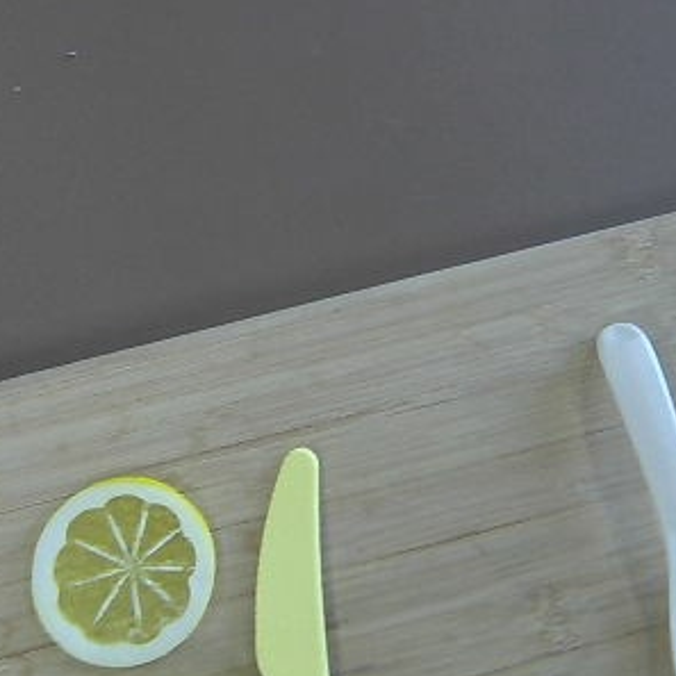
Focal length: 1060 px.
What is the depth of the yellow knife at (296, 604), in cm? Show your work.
Real size: about 2.1 cm
Edge pixels: (255, 608), (321, 603)
Size in pixels = sqrt((321 - 255)^2 + (608 - 603)^2) = 66 px
Distance from the camera = focal length * real size / size in pixels = 1060 * 2.1 / 66 = 33.7 cm
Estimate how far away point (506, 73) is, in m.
0.38
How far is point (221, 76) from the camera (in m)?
0.37
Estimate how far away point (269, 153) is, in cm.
37.0
